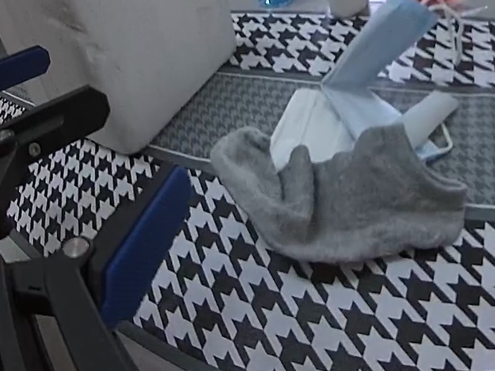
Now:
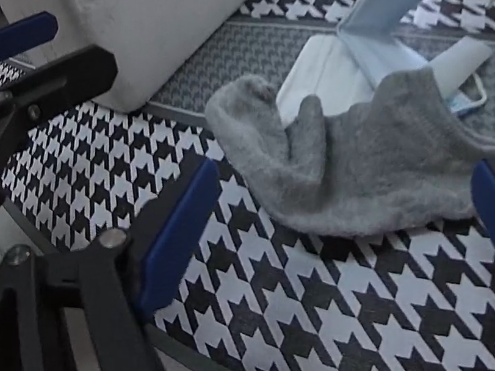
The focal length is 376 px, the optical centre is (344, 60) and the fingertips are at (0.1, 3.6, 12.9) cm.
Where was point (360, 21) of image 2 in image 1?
[341, 78]
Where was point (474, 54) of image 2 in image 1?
[442, 107]
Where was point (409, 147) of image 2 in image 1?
[384, 189]
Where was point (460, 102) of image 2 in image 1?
[429, 149]
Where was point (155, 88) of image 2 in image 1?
[155, 132]
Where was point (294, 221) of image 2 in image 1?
[290, 251]
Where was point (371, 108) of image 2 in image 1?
[352, 157]
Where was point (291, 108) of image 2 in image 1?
[282, 155]
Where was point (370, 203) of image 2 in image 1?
[352, 235]
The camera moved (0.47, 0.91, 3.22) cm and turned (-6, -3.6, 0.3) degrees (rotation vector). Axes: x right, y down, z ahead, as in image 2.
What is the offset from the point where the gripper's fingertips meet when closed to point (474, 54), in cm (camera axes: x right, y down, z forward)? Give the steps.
Match in image 1: (442, 107)
Lens distortion: too large to triangulate
Depth ≈ 22.4 cm
Right of the camera ≈ 8.1 cm
Down from the camera ≈ -0.3 cm
Offset = (right, down, depth) - fingertips = (8.1, -0.3, 22.4) - (0.1, 3.6, 12.9) = (8.0, -3.9, 9.5) cm
Is that point where the fingertips would close? no
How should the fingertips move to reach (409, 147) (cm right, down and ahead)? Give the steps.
Match in image 1: (384, 189)
Lens distortion: small
Without the rotation = (384, 189) rotated by (6, 3.6, -0.3) degrees = (407, 147)
Shift in x = 407 - 409 = -2 px, too small to triangulate
Depth ≈ 15.5 cm
Right of the camera ≈ 2.8 cm
Down from the camera ≈ 3.7 cm
Offset = (right, down, depth) - fingertips = (2.8, 3.7, 15.5) - (0.1, 3.6, 12.9) = (2.7, 0.1, 2.6) cm
Is that point where the fingertips would close? no
